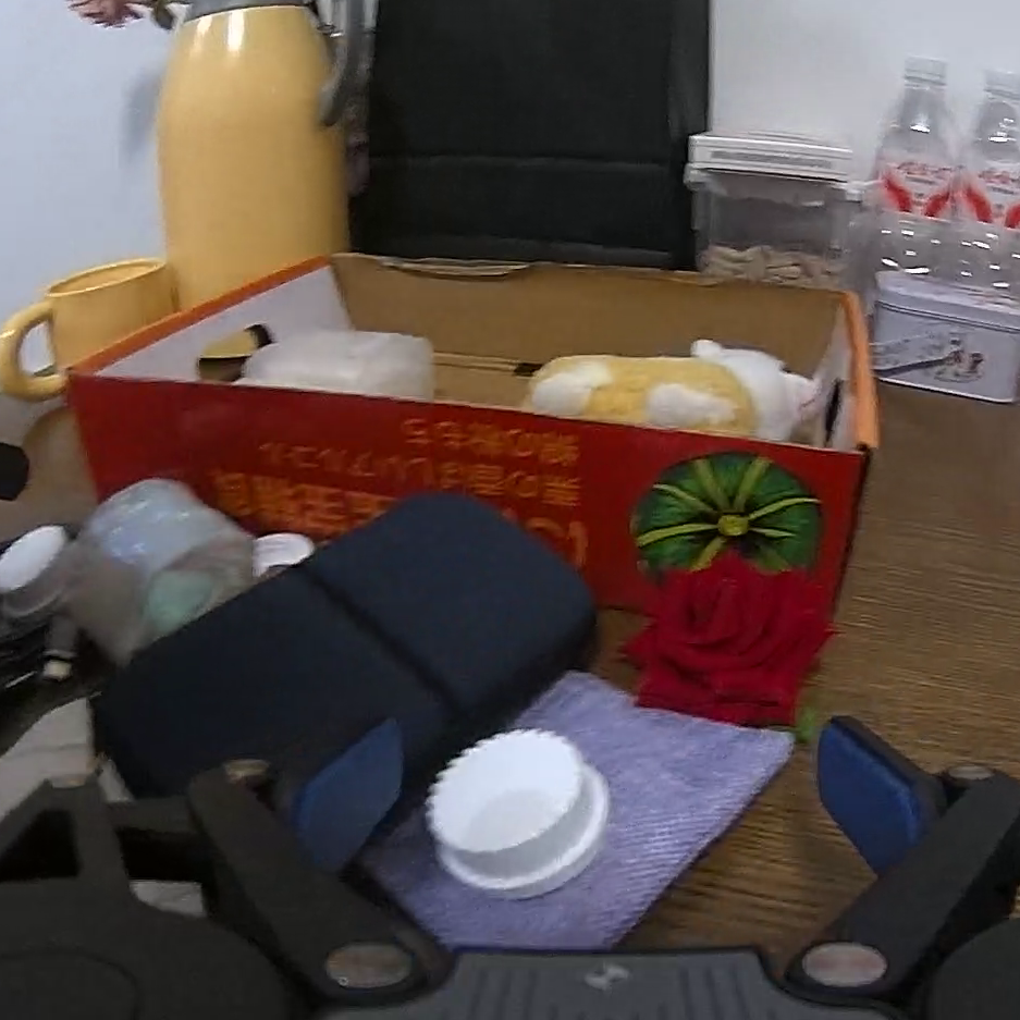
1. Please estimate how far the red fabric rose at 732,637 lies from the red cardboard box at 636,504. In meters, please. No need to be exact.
Roughly 0.05 meters in a straight line.
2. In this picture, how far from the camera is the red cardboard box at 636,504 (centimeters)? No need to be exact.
I'd estimate 25 centimeters.
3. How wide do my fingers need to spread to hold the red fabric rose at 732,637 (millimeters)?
Just about 48 millimeters.
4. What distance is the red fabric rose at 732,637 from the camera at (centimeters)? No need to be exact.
About 22 centimeters from the camera.
